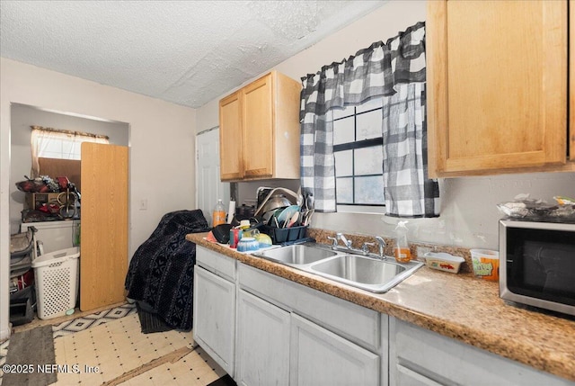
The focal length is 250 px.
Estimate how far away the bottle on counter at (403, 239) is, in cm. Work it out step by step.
Opposite edges: (399, 221), (404, 263)
True size ≈ 23.0 cm
Size in the image = sqrt((404 - 399)^2 + (263 - 221)^2) = 42 px
Depth = focal length * true size / size in the image = 250 * 23.0 / 42 = 136.9 cm
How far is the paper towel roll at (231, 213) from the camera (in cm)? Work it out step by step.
Opposite edges: (233, 200), (229, 223)
True size ≈ 22.4 cm
Size in the image = sqrt((233 - 229)^2 + (223 - 200)^2) = 23 px
Depth = focal length * true size / size in the image = 250 * 22.4 / 23 = 243.5 cm
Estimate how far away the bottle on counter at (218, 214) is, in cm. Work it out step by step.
Opposite edges: (219, 199), (217, 225)
True size ≈ 26.0 cm
Size in the image = sqrt((219 - 217)^2 + (225 - 199)^2) = 26 px
Depth = focal length * true size / size in the image = 250 * 26.0 / 26 = 250.0 cm
